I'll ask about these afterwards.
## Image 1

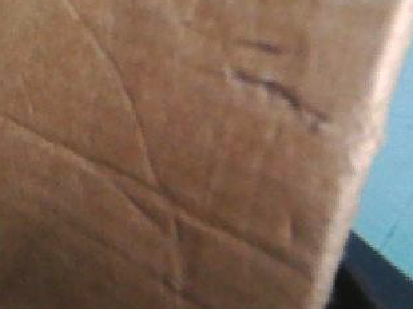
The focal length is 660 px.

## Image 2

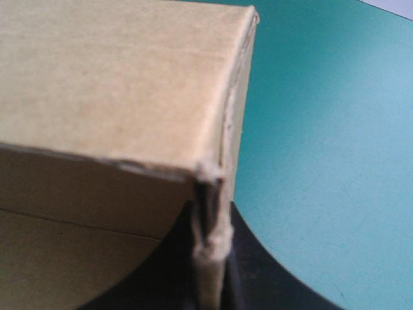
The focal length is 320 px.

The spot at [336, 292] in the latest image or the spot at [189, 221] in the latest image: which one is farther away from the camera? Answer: The spot at [336, 292] in the latest image
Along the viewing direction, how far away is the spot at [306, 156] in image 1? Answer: 0.091 m
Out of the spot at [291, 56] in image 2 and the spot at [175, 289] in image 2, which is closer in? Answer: The spot at [175, 289] in image 2
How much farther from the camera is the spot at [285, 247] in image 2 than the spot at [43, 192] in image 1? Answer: 0.124 m
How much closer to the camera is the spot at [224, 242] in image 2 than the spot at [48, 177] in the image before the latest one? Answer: 0.027 m
